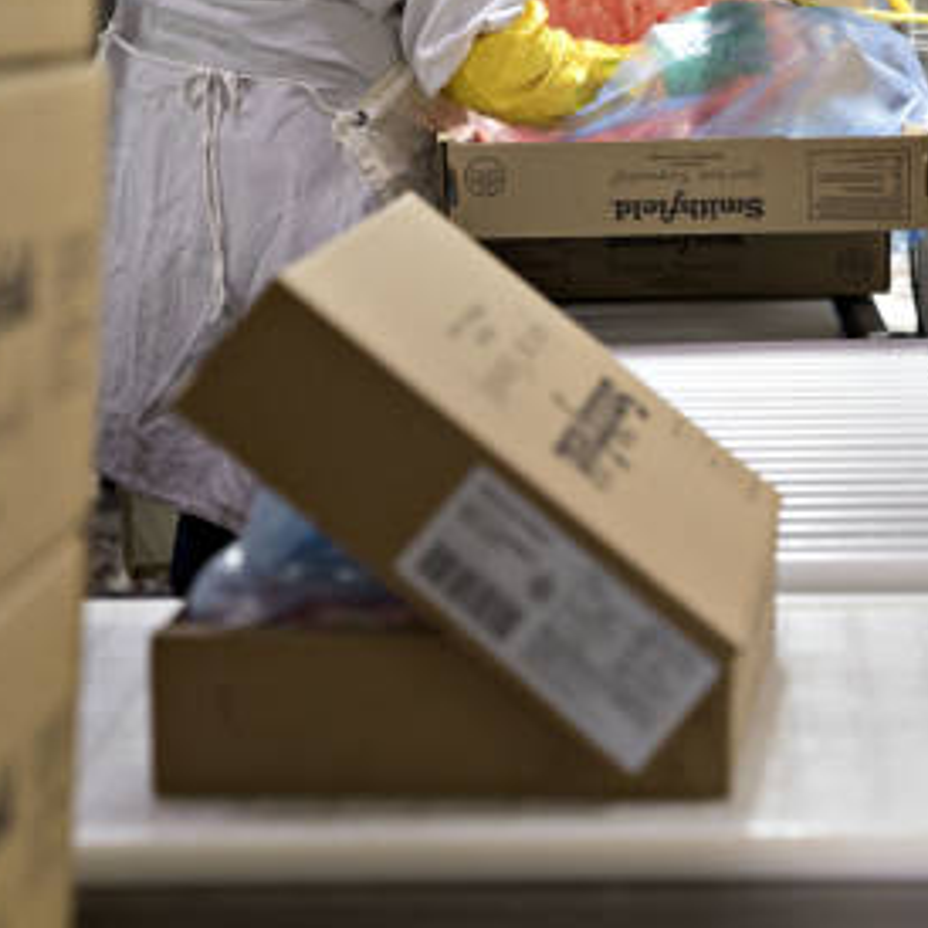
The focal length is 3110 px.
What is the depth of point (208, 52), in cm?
380.2
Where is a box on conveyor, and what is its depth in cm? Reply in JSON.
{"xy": [479, 540], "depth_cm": 235.7}
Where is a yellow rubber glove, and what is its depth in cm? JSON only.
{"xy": [533, 72], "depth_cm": 383.5}
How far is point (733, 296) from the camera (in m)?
4.22
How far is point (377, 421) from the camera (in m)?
2.35
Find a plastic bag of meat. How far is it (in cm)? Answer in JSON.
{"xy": [753, 79], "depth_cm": 394.5}
